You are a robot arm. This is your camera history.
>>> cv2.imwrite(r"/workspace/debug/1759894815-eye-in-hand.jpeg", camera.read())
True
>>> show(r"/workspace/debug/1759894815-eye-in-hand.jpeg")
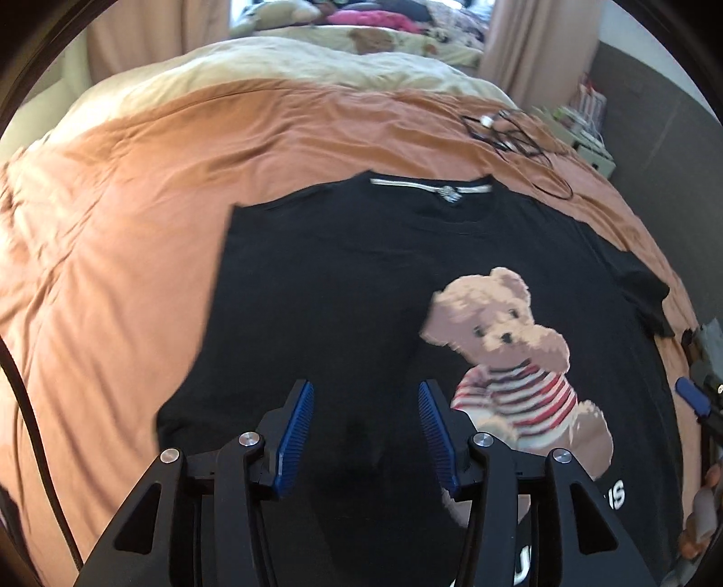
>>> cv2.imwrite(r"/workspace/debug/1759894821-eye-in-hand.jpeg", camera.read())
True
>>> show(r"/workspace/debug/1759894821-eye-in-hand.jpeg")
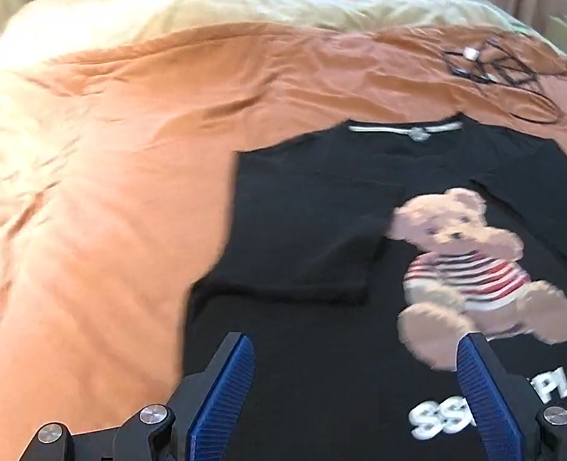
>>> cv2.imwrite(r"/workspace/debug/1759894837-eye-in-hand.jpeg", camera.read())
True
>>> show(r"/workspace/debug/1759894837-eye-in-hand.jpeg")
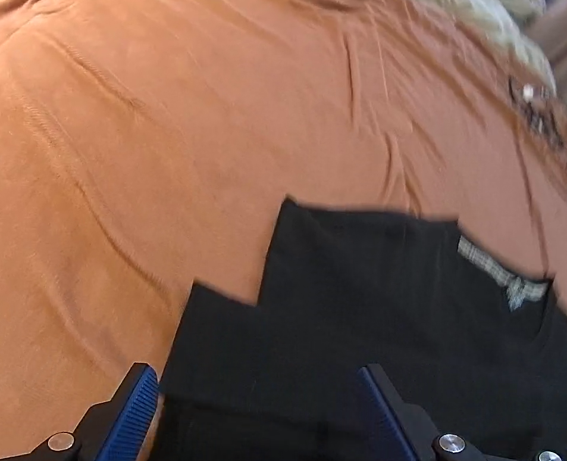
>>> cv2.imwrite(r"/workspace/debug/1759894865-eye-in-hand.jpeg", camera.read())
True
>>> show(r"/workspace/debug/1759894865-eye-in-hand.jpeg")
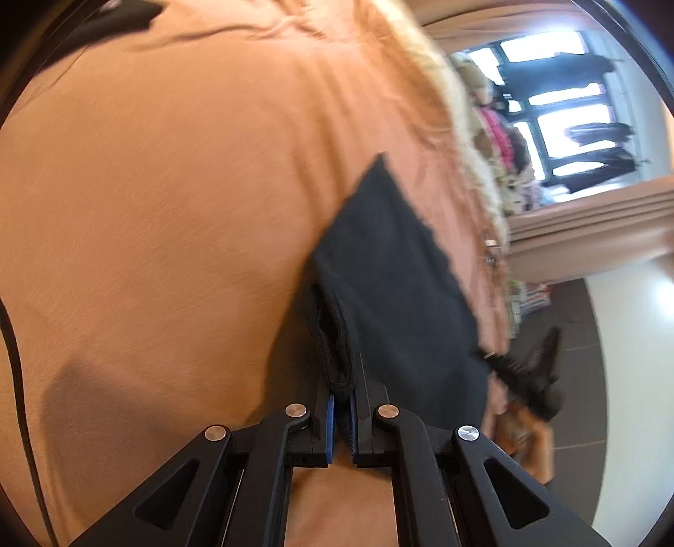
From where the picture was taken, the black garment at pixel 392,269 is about 11in away.
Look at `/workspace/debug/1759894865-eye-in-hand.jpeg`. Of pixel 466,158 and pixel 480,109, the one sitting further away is pixel 480,109.
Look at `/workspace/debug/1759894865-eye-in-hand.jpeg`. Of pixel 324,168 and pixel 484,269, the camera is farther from pixel 484,269.
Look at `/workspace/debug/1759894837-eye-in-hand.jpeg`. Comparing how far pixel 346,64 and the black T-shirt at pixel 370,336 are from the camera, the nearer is the black T-shirt at pixel 370,336.
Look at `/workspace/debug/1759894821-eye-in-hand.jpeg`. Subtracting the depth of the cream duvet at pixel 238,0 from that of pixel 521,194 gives -14in.
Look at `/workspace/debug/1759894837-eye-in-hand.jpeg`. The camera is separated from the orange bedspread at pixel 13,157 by 7in.
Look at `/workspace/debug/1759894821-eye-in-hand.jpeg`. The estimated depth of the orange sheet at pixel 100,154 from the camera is 22in.
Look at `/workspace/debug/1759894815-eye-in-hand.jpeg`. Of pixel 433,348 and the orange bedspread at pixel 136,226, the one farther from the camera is the orange bedspread at pixel 136,226.
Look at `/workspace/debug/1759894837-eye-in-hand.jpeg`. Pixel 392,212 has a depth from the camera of 11in.
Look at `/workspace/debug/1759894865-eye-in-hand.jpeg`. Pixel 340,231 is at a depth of 9in.
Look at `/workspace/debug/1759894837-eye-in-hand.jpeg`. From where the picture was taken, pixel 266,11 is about 15in away.
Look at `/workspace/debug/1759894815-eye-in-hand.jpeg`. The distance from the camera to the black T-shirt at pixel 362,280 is 9in.
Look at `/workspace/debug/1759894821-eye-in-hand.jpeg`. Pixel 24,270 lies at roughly 16in from the camera.
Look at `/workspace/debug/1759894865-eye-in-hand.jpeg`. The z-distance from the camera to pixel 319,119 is 9in.
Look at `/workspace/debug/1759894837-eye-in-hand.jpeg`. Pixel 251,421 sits 6in from the camera.
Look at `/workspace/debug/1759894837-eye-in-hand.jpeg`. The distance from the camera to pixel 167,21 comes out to 12in.
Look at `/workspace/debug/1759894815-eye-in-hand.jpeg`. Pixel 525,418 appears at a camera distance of 7in.
